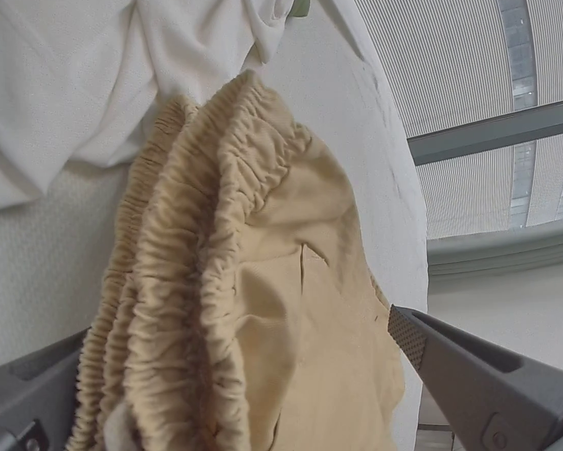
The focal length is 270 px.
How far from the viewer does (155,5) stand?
0.215 ft

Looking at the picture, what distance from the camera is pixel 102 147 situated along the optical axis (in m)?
0.08

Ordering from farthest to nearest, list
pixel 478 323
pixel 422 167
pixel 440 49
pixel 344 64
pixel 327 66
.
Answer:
1. pixel 478 323
2. pixel 422 167
3. pixel 440 49
4. pixel 344 64
5. pixel 327 66

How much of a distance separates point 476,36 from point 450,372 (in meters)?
1.36

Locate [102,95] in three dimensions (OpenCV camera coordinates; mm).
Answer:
(-57, -40, 67)

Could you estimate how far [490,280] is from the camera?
5.423 feet

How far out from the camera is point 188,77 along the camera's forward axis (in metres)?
0.09

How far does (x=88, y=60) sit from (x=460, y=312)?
220.8 centimetres

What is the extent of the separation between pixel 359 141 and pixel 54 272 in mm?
370

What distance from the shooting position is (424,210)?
1389mm

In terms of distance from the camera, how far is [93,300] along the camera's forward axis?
0.263ft

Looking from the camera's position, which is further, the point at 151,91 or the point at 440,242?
the point at 440,242

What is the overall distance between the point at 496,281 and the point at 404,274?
1.70m

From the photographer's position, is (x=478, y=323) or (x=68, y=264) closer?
(x=68, y=264)

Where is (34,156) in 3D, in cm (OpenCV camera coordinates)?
(-7.0, -1.7, 5.4)

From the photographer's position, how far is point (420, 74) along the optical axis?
1.02 m

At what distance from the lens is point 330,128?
272 millimetres

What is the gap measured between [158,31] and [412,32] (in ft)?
4.11

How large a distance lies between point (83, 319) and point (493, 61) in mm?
1499

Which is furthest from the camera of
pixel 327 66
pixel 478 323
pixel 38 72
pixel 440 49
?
pixel 478 323

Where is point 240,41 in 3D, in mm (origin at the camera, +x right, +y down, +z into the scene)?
(-21, -95, 115)

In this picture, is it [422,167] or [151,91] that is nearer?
[151,91]

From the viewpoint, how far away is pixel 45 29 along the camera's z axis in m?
0.04
